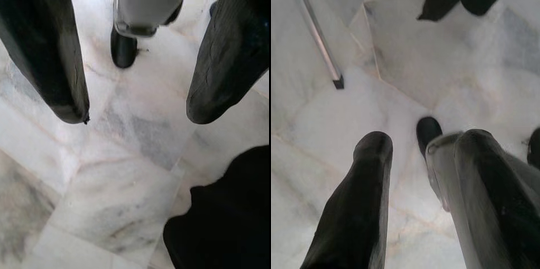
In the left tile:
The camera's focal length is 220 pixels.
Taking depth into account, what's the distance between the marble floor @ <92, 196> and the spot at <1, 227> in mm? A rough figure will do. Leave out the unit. 276
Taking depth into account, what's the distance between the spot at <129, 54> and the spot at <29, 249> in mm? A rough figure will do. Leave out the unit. 627
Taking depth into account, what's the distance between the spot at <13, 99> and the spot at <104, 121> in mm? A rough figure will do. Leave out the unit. 252
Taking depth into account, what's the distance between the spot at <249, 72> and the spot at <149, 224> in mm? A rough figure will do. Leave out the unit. 677
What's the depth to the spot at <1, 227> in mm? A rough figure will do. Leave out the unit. 639
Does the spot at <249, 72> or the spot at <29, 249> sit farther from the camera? spot at <29, 249>
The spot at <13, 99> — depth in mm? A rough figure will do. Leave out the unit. 604
